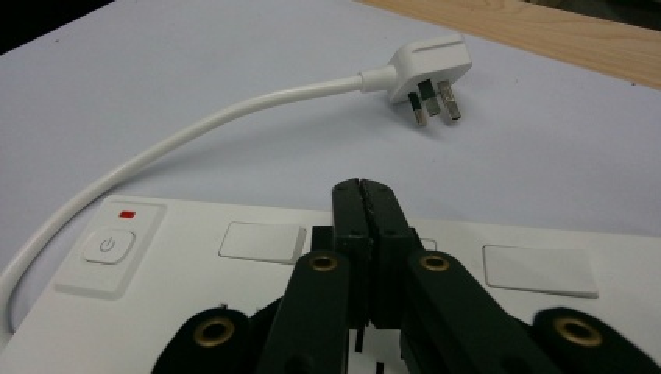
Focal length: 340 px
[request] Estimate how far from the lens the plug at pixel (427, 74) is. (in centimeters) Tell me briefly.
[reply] About 15.6 cm from the camera.
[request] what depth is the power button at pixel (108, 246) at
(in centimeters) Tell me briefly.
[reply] It's about 12.4 cm away.
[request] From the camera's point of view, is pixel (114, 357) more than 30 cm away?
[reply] No
